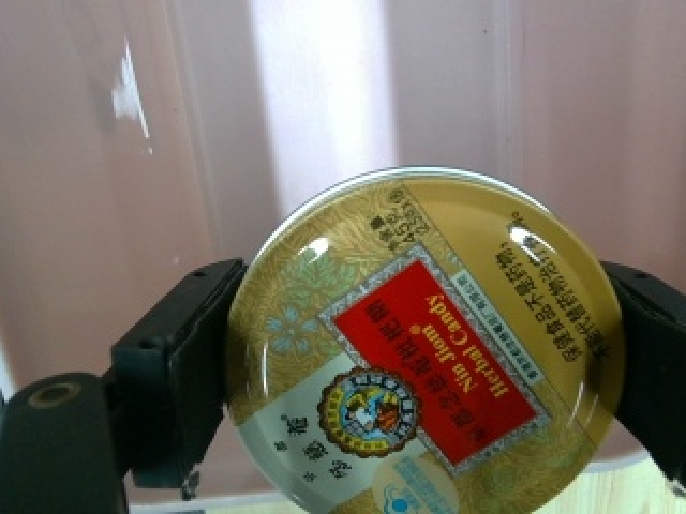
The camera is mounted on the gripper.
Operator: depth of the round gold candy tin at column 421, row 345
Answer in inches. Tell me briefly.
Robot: Roughly 2.6 inches.
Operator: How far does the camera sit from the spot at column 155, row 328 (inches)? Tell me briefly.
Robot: About 2.7 inches from the camera.
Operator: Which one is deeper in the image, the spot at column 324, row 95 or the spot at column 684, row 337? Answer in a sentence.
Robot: The spot at column 324, row 95 is the farther one.
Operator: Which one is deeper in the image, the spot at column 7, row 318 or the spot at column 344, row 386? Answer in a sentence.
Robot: I think the spot at column 7, row 318.
